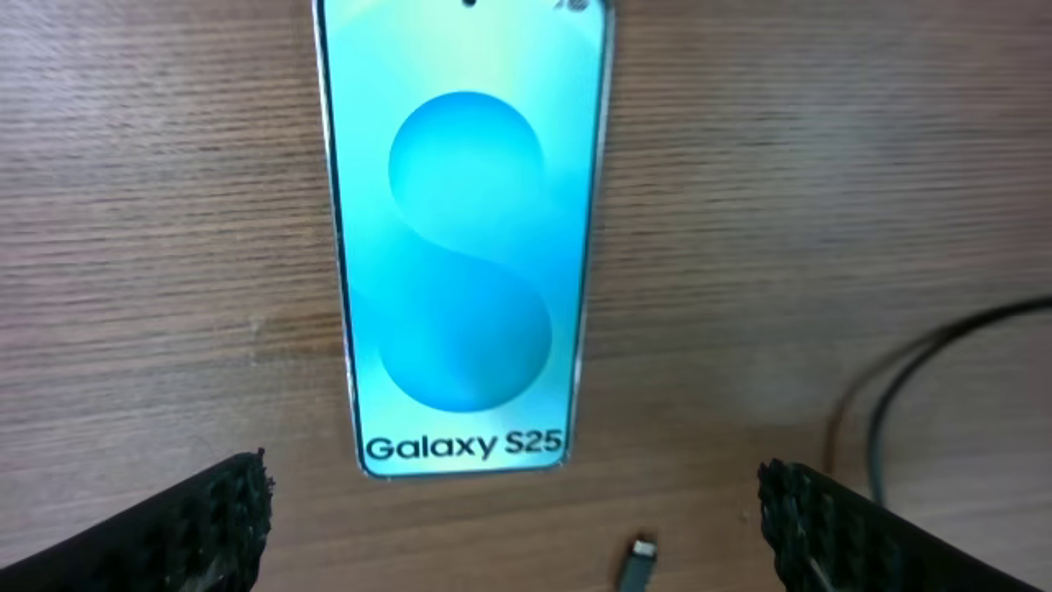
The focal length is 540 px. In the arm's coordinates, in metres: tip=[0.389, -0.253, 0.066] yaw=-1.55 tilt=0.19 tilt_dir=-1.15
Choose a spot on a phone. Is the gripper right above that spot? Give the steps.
Phone: at (466, 81)
Spot straight below the gripper: (483, 327)
Gap right in the picture ≈ -0.003 m
Gap up in the picture ≈ 0.067 m
Picture right, in the arm's axes = (cos(yaw), sin(yaw)) = (cos(-1.55), sin(-1.55)) = (0.021, -1.000)
Picture up, in the arm's axes = (-sin(yaw), cos(yaw)) = (1.000, 0.021)
Move = gap right × picture right + gap up × picture up = -0.003 × (0.021, -1.000) + 0.067 × (1.000, 0.021) = (0.067, 0.004) m
Goal = tip + move = (0.389, -0.253) + (0.067, 0.004) = (0.456, -0.249) m
Length of the move = √(0.067² + 0.004²) = 0.067 m
Lined up (within 0.02 m)? 0.067 ≥ 0.02, so no
